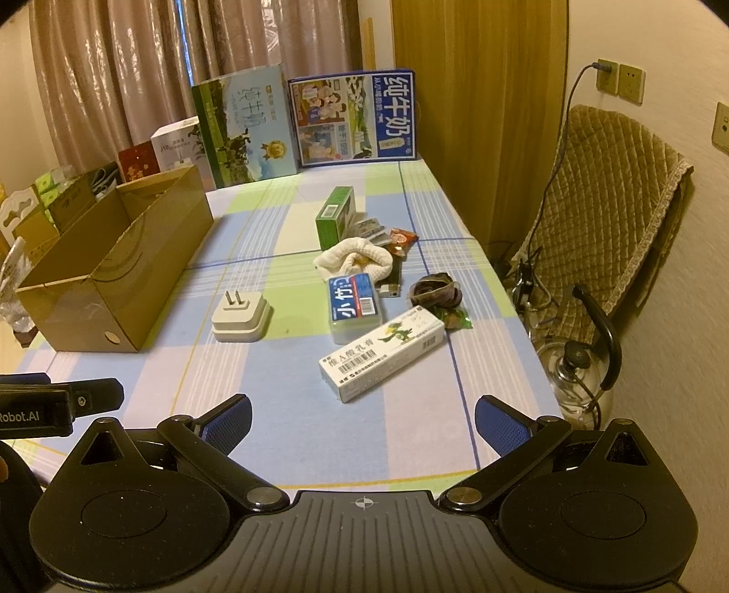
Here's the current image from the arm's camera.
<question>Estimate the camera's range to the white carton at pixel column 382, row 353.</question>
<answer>about 32.2 cm</answer>
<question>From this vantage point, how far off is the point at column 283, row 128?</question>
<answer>about 66.3 cm</answer>
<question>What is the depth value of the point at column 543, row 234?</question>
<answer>about 89.4 cm</answer>
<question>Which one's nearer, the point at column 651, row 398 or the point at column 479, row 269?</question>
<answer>the point at column 479, row 269</answer>
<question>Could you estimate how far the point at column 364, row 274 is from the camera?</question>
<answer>about 40.8 cm</answer>
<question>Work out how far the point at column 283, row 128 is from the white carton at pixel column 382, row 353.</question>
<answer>about 59.8 cm</answer>
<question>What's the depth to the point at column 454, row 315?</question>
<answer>about 36.5 cm</answer>
